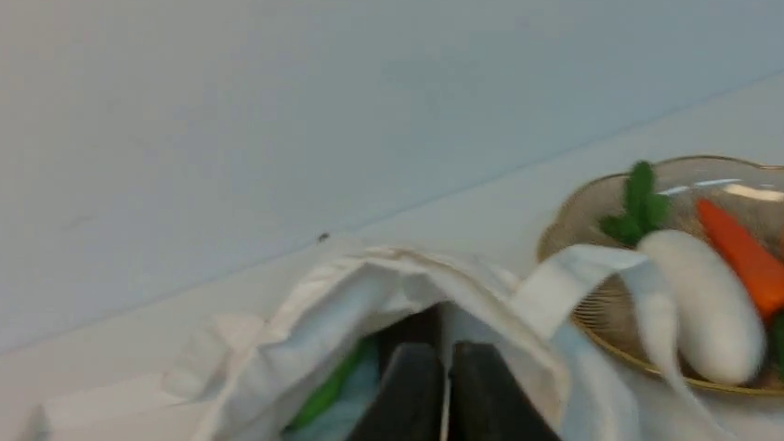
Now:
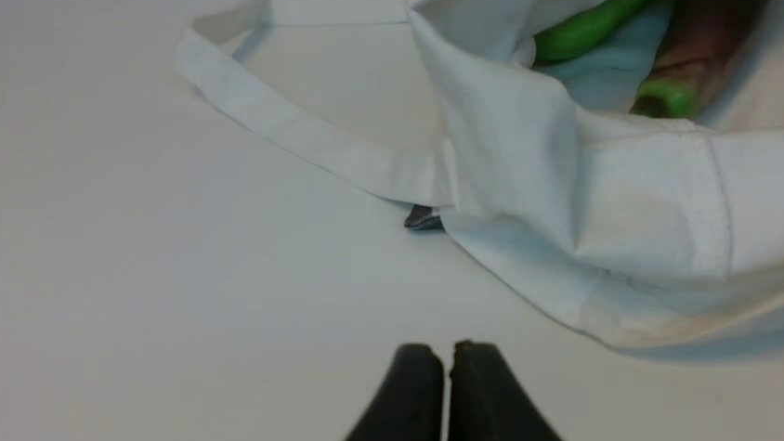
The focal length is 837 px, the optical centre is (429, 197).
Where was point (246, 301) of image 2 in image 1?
out of view
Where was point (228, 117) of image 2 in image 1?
out of view
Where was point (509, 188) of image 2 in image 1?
out of view
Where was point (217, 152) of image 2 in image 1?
out of view
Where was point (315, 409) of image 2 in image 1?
out of view
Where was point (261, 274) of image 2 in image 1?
out of view
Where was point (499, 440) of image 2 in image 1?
on the gripper
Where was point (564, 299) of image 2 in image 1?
out of view
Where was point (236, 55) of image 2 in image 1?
out of view
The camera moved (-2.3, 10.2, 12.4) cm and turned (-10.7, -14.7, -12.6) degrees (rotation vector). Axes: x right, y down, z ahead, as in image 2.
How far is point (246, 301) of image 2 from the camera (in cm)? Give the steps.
In image 1: out of view, so can't triangulate
Depth by eye ~ 31.5 cm
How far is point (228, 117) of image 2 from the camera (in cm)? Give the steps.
In image 1: out of view, so can't triangulate
Depth by eye ~ 40.6 cm
